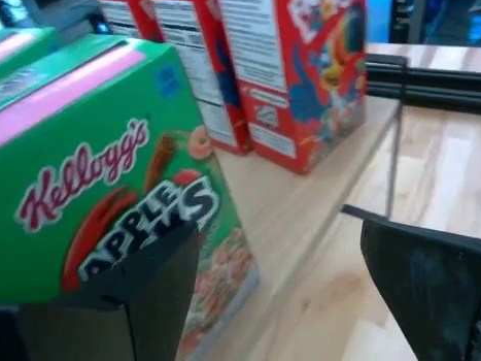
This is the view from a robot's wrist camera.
Suppose you drive the end effector forward by 5.3 centimetres. Would you still come up short of the red box at pixel (125, 4)?
(a) Yes
(b) No
a
Is the red box at pixel (125, 4) to the gripper's left or to its right?
(a) right
(b) left
b
On the wrist camera, does the arm need to shift up or down to be pointed dead at the red box at pixel (125, 4)?
(a) down
(b) up
b
Find the left/right offset of the green box at pixel (65, 159) relative to the tips of the gripper.
(a) 5.4 centimetres to the left
(b) 5.4 centimetres to the right
a
wrist view, fingers at the green box at pixel (65, 159), up or down?
(a) down
(b) up
b
